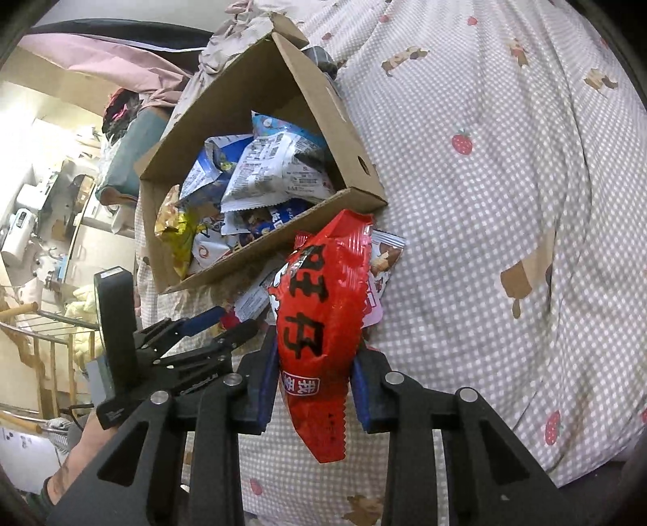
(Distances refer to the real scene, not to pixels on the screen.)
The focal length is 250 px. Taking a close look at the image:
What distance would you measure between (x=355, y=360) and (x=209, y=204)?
0.880 ft

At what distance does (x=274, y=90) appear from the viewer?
23.3cm

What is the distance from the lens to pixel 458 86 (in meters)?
0.175

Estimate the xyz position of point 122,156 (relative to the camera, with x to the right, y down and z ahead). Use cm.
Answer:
(-53.0, -31.2, 48.6)

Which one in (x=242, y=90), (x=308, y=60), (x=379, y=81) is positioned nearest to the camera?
(x=308, y=60)

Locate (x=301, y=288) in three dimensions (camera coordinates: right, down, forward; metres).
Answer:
(-0.005, 0.007, 0.090)

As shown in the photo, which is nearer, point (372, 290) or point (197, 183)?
point (372, 290)

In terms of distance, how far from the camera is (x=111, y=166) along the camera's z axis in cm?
45.8

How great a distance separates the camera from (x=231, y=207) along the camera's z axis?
22.9 cm

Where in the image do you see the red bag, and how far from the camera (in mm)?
(324, 324), 88 mm

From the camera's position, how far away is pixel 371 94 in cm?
24.9

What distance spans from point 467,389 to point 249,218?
0.808ft

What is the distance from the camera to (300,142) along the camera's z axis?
18.9 cm

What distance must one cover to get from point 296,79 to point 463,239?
17.2cm

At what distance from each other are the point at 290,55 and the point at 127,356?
0.265 m

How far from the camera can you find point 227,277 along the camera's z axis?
31.9cm

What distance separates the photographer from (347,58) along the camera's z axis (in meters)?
0.295

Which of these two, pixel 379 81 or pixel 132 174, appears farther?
pixel 132 174

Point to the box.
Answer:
(348, 134)
